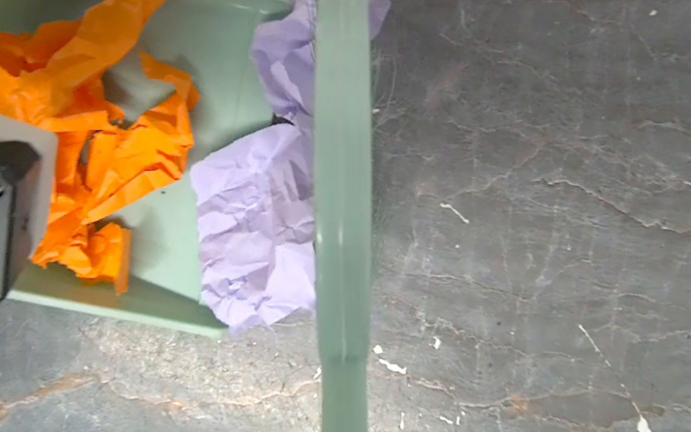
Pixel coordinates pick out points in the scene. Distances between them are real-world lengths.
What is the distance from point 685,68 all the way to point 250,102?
0.20 meters

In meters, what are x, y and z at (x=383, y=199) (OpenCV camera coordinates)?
(0.017, -0.008, 0.239)

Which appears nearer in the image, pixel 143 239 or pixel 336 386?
pixel 336 386

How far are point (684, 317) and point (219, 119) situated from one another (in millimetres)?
233

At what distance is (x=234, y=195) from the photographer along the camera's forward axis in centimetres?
22.9

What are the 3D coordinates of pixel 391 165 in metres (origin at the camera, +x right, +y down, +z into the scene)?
(0.021, -0.022, 0.237)

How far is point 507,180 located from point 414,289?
2.52 inches

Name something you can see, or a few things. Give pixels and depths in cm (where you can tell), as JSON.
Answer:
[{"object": "mint brush", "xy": [344, 142]}, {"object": "lavender wads", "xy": [259, 205], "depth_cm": 22.6}]

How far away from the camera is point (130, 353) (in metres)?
0.25

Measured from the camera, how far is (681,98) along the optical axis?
236 mm

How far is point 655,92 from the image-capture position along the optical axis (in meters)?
0.23

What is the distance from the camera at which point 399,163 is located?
0.24 meters

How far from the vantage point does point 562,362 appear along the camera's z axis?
249 millimetres

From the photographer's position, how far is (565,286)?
9.64 inches

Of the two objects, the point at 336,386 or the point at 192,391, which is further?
the point at 192,391

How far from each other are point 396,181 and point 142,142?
0.11 m

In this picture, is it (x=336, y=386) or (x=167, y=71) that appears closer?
(x=336, y=386)

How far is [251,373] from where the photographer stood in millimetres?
247
